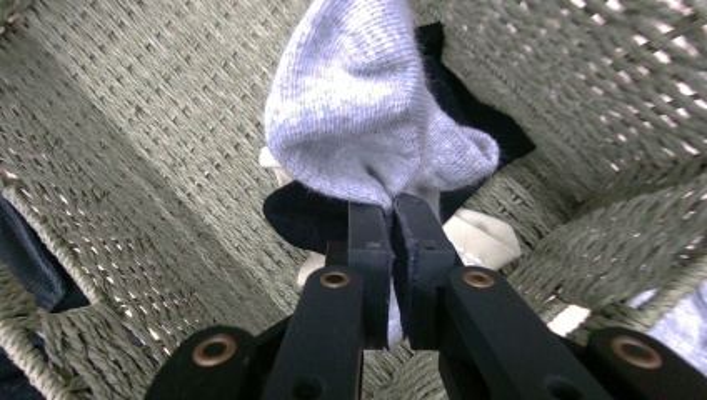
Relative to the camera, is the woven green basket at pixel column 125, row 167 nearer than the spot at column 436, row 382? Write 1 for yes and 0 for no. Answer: 0
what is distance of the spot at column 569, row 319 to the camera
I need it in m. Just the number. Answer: 0.149
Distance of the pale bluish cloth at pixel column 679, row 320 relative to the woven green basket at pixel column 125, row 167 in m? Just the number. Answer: 0.376
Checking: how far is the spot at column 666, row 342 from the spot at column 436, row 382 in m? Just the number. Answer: 0.154
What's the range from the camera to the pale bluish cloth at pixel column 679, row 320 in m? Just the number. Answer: 0.221
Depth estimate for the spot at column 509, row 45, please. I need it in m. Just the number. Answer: 0.201
